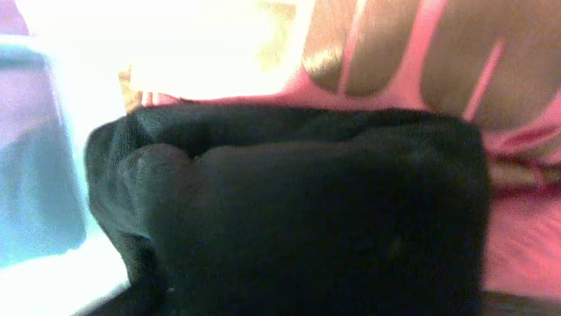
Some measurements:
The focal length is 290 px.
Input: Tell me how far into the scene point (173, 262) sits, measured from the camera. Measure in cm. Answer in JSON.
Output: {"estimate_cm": 6.5}
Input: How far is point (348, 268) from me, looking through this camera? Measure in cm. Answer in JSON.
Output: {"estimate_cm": 5.9}
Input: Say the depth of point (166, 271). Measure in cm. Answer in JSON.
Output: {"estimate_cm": 6.6}
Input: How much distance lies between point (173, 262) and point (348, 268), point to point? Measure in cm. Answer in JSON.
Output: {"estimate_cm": 3.9}
